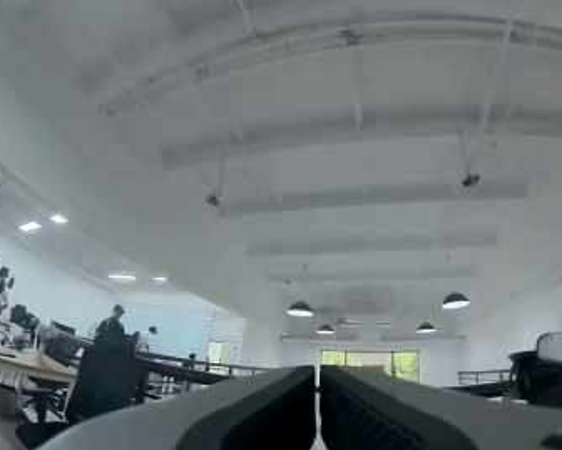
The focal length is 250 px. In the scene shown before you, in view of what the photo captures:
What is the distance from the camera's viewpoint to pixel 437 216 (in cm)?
403.6

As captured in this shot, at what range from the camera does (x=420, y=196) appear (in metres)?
3.664

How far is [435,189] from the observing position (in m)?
3.590

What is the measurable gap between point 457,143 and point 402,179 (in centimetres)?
99.5

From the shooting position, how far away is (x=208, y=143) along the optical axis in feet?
11.251

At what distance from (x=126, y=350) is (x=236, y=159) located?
266.1cm

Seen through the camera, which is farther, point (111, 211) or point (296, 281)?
point (296, 281)

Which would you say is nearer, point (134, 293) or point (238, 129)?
point (238, 129)

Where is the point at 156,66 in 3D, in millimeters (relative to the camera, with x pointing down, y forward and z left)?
(-1560, 2187, 1250)

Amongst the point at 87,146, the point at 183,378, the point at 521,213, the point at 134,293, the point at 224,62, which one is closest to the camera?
the point at 183,378

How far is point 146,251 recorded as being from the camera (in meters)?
3.571

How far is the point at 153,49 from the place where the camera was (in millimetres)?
2174

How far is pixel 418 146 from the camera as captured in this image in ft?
9.641

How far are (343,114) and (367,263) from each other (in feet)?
12.894

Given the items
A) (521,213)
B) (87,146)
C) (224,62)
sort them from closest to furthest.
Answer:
(224,62)
(87,146)
(521,213)

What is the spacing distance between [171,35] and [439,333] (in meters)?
8.618

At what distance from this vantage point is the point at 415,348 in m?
6.109

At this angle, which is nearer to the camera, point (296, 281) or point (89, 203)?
point (89, 203)

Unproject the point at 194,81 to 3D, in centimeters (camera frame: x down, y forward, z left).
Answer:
(-145.7, 236.2, 89.3)

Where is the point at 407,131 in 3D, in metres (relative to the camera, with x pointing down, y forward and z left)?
(-1.115, 2.633, -1.444)

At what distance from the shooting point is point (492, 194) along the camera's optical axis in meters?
3.223

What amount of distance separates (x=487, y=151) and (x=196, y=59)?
141.98 inches

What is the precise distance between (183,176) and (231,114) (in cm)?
150.2
